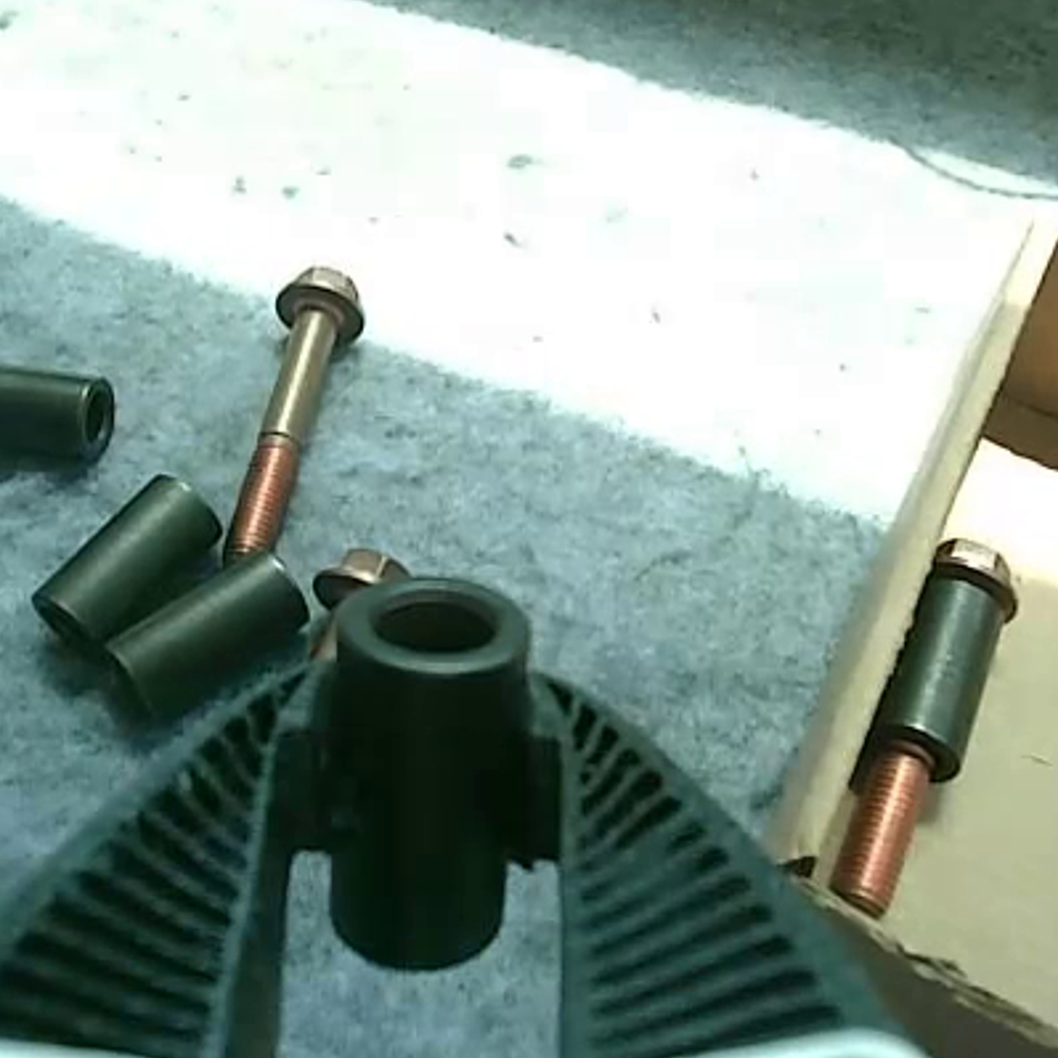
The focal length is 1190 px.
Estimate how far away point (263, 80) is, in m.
0.343
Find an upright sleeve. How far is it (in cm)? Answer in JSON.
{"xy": [428, 791], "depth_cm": 11.5}
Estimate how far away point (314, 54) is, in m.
0.351
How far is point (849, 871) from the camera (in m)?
0.200
